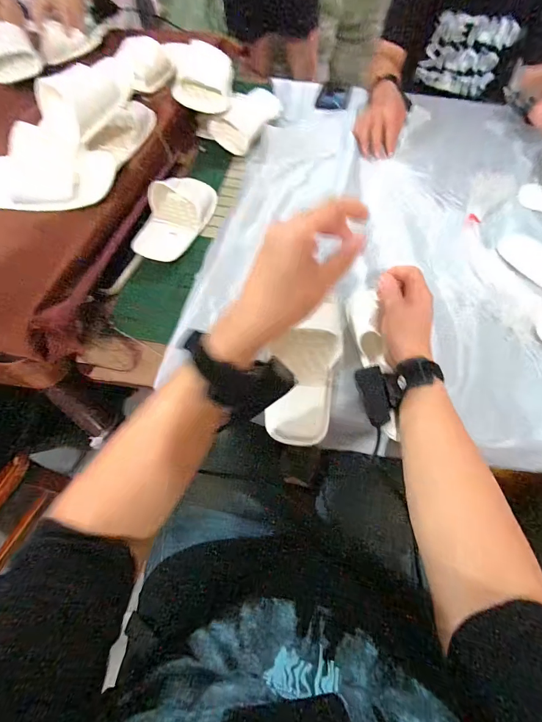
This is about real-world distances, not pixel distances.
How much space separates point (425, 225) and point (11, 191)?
2.150 ft

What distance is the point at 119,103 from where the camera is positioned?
0.54 meters

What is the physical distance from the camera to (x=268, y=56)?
54.82 inches

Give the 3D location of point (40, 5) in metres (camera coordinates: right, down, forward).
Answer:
(-0.485, -0.748, 0.750)

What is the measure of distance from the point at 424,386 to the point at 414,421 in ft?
0.13

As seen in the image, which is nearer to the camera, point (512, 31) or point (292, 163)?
point (292, 163)

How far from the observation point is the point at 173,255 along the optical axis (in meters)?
0.58

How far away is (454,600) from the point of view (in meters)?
0.30

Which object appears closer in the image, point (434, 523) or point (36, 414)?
point (434, 523)

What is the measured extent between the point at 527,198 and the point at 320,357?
1.887 feet

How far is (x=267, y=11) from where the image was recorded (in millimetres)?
1302

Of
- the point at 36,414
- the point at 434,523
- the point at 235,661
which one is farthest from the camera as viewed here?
the point at 36,414

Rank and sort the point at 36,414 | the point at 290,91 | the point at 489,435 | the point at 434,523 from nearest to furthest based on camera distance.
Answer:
1. the point at 434,523
2. the point at 489,435
3. the point at 36,414
4. the point at 290,91

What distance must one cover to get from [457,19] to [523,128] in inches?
15.92

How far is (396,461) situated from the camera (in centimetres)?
40.3

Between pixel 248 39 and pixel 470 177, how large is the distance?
3.874 feet

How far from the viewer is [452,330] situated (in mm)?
508

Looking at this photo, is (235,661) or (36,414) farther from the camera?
(36,414)

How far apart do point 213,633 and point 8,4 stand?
1.26 m

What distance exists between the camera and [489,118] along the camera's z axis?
0.89m

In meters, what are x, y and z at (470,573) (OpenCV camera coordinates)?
(0.168, 0.179, 0.298)

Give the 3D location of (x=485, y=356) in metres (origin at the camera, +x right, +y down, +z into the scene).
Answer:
(0.292, -0.006, 0.485)

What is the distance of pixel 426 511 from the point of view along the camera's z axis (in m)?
0.34
